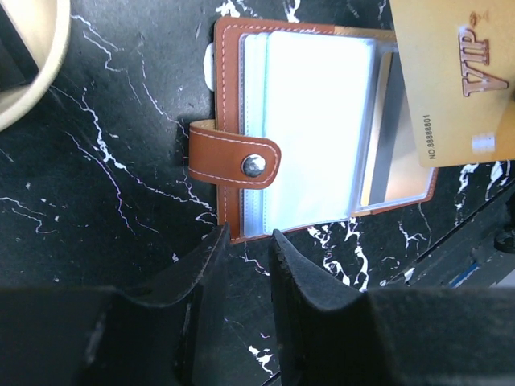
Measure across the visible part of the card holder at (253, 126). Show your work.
Physical span ≈ 10.1 cm
Edge pixels: (281, 22), (323, 221)
Apparent span = √((323 - 281)² + (221 - 22)²) = 203 px
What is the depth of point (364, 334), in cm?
3.6
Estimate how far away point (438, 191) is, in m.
0.236
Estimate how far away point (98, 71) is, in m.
0.115
